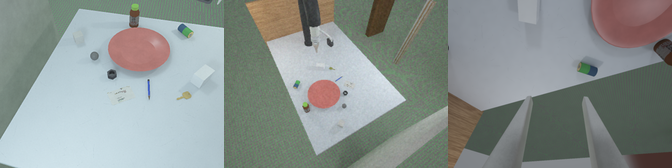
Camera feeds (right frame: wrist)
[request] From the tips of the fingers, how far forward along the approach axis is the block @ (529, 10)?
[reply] ~23.2cm.
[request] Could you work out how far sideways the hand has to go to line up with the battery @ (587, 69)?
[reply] Right: 9.2cm.
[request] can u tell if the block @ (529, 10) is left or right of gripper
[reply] Left.
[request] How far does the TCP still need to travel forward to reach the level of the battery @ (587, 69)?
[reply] ~24.5cm.
